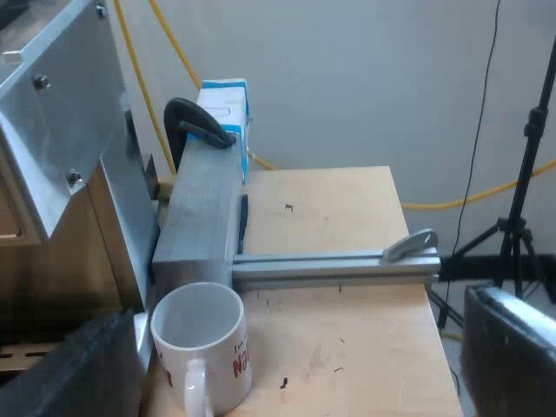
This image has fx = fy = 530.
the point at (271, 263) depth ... 62.1 centimeters
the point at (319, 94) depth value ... 131.7 centimeters
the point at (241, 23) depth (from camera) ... 122.0 centimeters
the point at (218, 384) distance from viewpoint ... 46.9 centimeters
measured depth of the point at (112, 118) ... 47.1 centimeters
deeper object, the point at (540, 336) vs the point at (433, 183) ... the point at (433, 183)
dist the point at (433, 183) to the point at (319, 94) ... 40.5 centimeters
